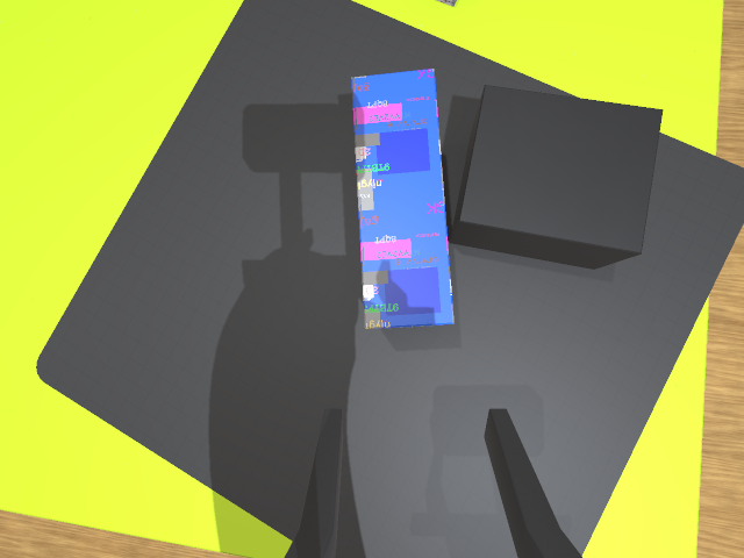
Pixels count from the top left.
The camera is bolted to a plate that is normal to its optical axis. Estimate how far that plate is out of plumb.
81 deg.

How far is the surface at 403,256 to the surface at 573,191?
12.0 cm.

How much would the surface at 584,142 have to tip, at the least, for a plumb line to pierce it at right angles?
0 deg.

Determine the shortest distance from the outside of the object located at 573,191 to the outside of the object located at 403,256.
1.1 cm.

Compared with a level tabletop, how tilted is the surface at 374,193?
0 deg.

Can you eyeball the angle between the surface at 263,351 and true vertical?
90 deg.

